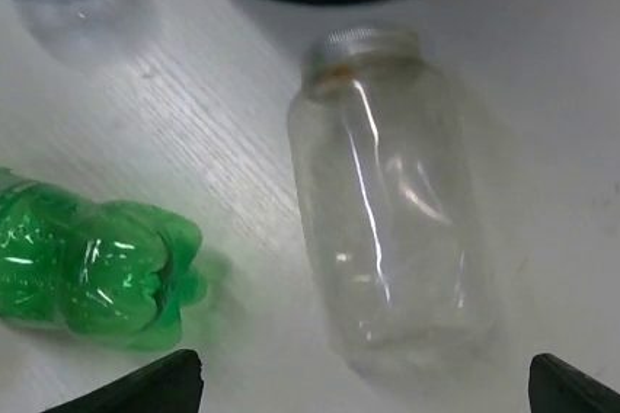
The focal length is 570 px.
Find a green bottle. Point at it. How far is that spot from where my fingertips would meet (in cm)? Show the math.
Where the fingertips would meet: at (361, 365), depth ≈ 14.9 cm
Green bottle: at (13, 246), depth ≈ 21.4 cm
Forward = object depth - fingertip depth = 21.4 - 14.9 = 6.5 cm
Right of the fingertips ≈ -13.4 cm
Down from the fingertips ≈ -3.6 cm
Distance = sqrt(forward^2 + right^2 + down^2) = sqrt(6.5^2 + (-13.4)^2 + (-3.6)^2) = 15.3 cm
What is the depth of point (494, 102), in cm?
28.1
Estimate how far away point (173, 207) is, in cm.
27.1
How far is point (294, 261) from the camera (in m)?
0.272
